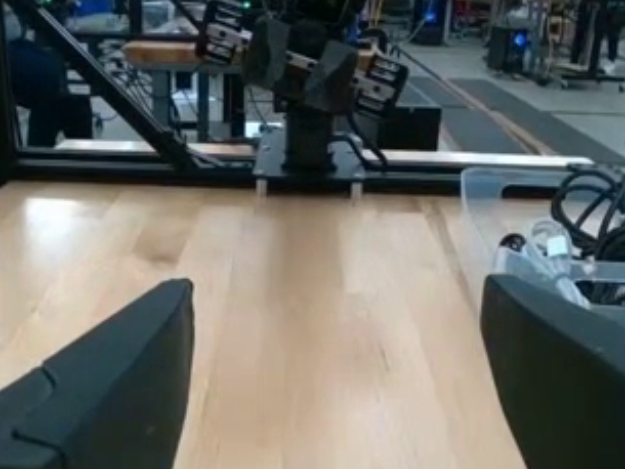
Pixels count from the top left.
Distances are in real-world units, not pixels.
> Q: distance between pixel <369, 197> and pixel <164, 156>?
About 23.9cm.
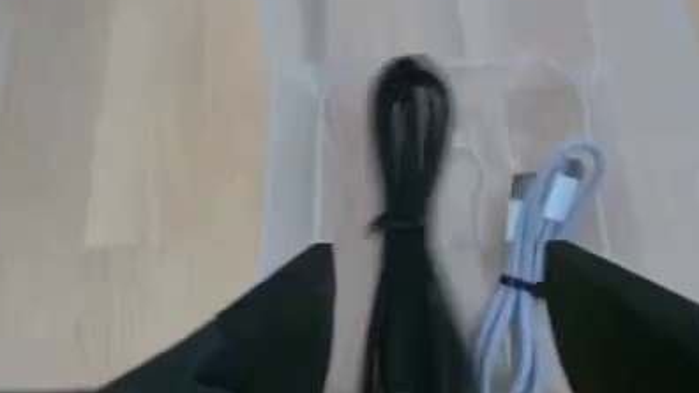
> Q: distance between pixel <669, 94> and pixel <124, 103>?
About 24.1cm.
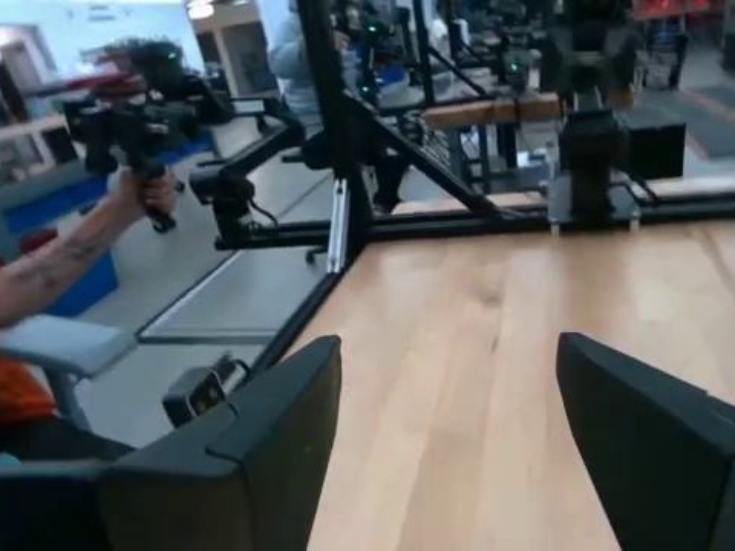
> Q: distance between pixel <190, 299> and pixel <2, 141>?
About 183.2cm.
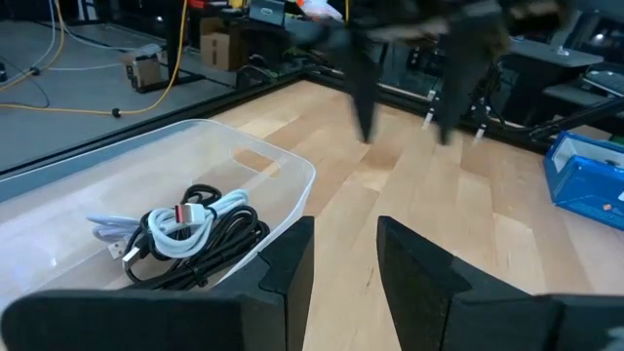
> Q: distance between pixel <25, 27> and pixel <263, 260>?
About 516.9cm.
